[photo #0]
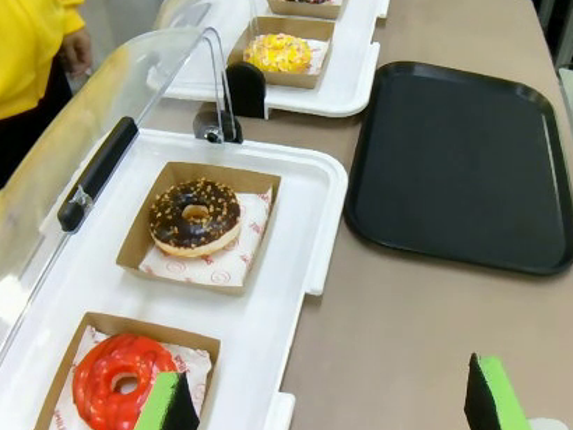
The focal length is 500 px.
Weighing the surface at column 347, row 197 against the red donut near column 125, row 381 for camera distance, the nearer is the red donut near column 125, row 381.
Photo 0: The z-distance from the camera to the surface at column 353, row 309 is 18.3 in.
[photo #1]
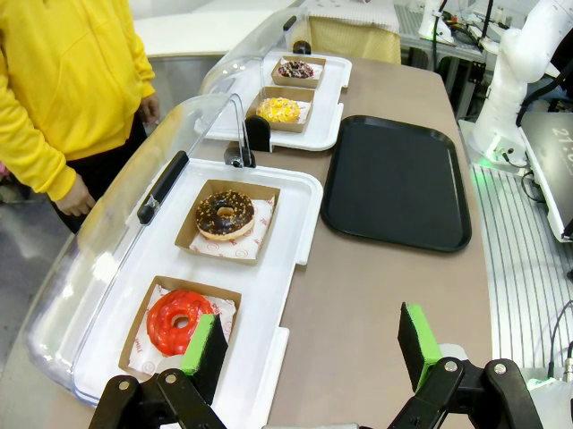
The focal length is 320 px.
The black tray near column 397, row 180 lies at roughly 23.3 in from the camera.
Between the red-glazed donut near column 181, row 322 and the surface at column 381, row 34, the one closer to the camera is the red-glazed donut near column 181, row 322.
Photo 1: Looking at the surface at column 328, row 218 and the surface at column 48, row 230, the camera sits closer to the surface at column 328, row 218.
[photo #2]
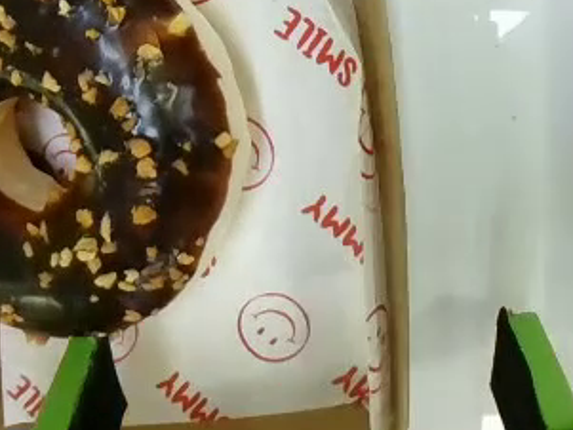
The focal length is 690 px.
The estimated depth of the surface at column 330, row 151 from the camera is 5.9 in.
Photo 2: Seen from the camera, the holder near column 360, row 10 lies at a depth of 5.1 in.
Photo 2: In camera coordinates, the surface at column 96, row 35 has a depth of 4.6 in.
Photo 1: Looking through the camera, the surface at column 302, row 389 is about 14.5 in away.
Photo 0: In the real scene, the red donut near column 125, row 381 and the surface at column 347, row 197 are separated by 11.7 in, point to point.
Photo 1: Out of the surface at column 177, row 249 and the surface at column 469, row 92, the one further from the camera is the surface at column 469, row 92.
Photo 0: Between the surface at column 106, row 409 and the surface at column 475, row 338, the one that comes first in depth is the surface at column 106, row 409.
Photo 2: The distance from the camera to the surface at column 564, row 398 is 4.3 in.
